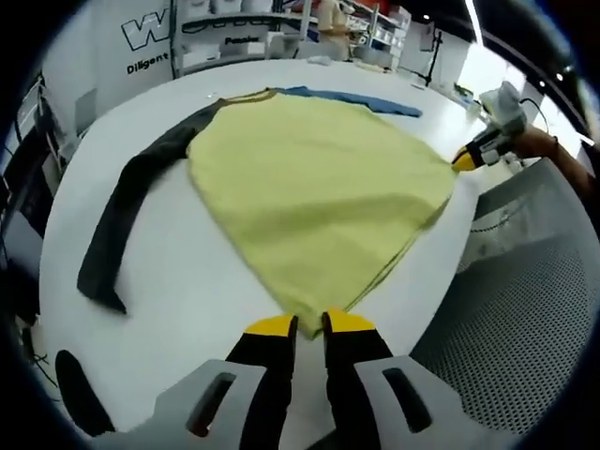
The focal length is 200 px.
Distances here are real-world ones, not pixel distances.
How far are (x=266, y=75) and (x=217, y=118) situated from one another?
0.421 metres

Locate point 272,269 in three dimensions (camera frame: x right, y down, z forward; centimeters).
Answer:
(-2.4, 3.3, 14.5)

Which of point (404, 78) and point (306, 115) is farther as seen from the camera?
point (404, 78)

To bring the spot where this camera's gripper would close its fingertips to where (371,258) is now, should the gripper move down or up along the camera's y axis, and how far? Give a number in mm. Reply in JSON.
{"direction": "up", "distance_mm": 23}

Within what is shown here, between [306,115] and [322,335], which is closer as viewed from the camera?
[322,335]

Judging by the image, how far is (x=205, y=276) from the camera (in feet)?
0.446

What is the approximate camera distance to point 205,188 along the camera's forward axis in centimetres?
18.5

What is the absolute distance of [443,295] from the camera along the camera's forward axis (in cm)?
13.8

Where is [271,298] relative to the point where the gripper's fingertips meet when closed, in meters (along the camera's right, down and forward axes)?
(-0.021, 0.001, 0.008)

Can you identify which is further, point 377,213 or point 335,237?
point 377,213

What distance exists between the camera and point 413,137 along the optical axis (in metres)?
0.325

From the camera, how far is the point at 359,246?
0.162 metres

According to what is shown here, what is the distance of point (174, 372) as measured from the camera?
87 millimetres

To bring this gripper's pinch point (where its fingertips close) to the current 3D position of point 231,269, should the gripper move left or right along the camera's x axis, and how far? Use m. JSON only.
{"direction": "left", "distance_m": 0.054}

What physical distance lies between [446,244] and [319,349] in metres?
0.167

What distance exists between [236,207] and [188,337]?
11.8 cm

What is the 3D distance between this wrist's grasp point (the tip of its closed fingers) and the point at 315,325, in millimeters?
20

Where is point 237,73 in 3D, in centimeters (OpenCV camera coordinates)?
(-25.8, -58.1, 56.8)

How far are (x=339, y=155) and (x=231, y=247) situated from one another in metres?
0.173

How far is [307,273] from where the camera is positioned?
0.474ft

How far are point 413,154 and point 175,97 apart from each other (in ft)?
2.043

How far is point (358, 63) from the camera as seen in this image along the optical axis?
103.3 cm

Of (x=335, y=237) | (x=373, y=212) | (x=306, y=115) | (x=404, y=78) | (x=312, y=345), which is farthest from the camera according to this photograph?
(x=404, y=78)

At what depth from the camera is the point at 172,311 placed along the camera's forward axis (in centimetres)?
11.5

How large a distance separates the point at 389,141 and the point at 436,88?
3.404 m

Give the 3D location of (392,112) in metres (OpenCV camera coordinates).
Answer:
(0.218, -0.282, 0.404)

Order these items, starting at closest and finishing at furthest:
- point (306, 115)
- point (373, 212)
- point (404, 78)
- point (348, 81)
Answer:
point (373, 212) → point (306, 115) → point (348, 81) → point (404, 78)
